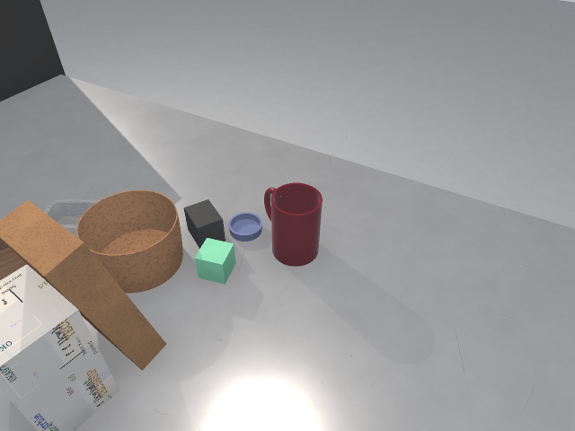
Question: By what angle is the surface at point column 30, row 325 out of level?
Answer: About 0°

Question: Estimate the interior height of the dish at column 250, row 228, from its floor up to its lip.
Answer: About 0.01 metres

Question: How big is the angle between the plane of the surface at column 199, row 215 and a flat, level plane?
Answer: About 0°

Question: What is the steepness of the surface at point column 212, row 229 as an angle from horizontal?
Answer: About 90°

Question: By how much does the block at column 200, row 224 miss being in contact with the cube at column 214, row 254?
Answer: About 0.02 metres

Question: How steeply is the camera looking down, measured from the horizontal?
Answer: About 42°

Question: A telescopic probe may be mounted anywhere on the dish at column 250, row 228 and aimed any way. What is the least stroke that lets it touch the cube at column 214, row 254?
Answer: About 0.04 metres

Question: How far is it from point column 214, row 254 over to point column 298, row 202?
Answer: About 0.15 metres

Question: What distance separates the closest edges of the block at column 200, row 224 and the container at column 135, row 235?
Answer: About 0.02 metres

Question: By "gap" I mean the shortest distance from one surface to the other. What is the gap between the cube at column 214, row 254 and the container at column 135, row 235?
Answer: About 0.03 metres

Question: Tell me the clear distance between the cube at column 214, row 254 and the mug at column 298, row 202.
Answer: About 0.06 metres

